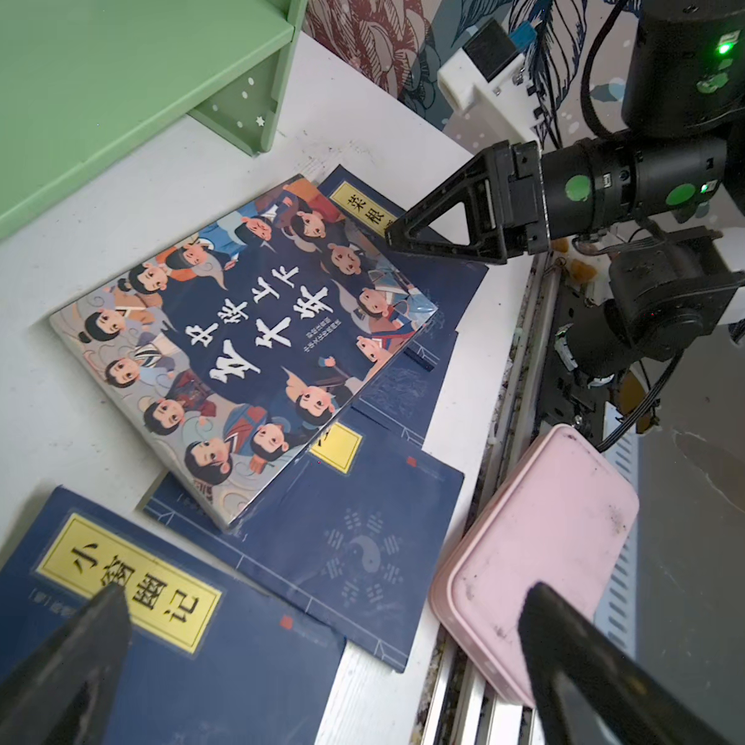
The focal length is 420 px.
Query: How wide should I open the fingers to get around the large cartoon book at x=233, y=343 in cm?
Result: 17.0
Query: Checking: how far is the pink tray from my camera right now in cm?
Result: 31.5
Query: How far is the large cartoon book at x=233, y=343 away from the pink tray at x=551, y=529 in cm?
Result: 26.9
